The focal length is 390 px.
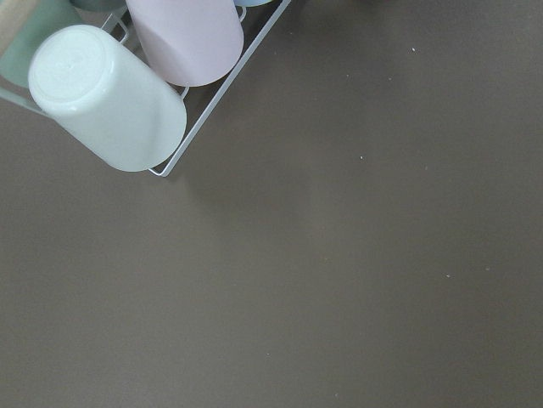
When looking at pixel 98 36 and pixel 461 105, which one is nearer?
pixel 98 36

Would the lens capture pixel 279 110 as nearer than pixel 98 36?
No

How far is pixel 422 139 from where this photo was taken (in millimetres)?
361

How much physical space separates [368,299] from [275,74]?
8.90 inches

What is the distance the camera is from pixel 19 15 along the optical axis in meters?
0.215

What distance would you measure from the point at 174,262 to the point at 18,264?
15.5cm

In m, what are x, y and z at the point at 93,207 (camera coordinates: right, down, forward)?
(-0.171, 0.001, 0.380)

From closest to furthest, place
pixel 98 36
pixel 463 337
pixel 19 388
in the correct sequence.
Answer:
pixel 98 36 < pixel 463 337 < pixel 19 388

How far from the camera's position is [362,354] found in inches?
14.26

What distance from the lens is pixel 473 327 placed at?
35.6 centimetres

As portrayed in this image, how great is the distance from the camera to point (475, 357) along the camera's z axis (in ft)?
1.167

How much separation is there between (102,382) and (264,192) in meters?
0.238

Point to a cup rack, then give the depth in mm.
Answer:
(199, 124), 371 mm

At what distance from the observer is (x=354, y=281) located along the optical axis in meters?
0.363

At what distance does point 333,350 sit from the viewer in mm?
364

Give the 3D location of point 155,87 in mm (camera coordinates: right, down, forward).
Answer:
(-76, -78, 257)

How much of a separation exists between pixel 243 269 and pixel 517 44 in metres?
0.324

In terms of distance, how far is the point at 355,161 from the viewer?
0.365 meters
